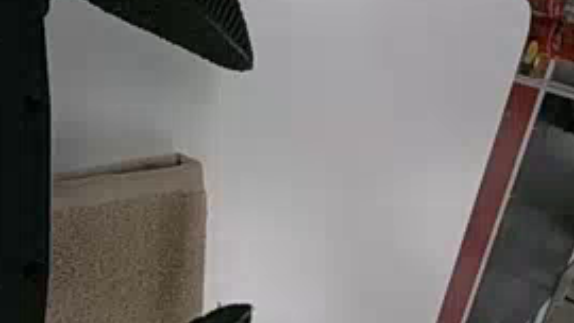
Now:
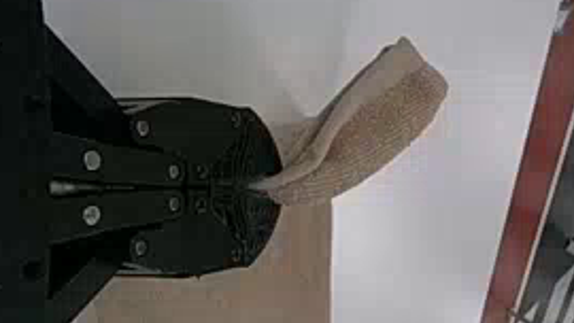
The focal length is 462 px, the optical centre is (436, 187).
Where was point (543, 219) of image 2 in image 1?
[469, 304]
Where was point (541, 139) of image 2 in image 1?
[469, 231]
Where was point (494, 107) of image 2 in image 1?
[414, 272]
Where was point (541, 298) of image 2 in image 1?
out of view
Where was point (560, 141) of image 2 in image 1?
[487, 233]
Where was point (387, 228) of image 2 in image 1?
out of view
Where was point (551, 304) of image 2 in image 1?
out of view
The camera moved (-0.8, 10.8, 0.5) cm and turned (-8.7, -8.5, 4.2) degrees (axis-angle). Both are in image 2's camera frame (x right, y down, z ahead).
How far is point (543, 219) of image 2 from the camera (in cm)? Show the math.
Match in image 1: (469, 304)
Lens distortion: small
With the camera's turn undone = (469, 304) rotated by (8.7, 8.5, -4.2) degrees = (543, 228)
Disparity in y = 228 - 219 = 9 px, too small to triangulate
Depth ≈ 357.5 cm
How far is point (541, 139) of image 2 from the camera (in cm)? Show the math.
Match in image 1: (469, 231)
Lens distortion: small
With the camera's turn undone = (469, 231) rotated by (8.7, 8.5, -4.2) degrees = (540, 156)
Disparity in y = 156 - 139 = 17 px
Pixels from centre = 156 - 187 = -31 px
Depth = (focal length · move down - pixels from centre · move ahead) / disparity = (462 · 10.8 - (-31) · 0.5) / 17 = (4989.6 - (-15.5)) / 17 = 5005.1 / 17 = 294.4 cm
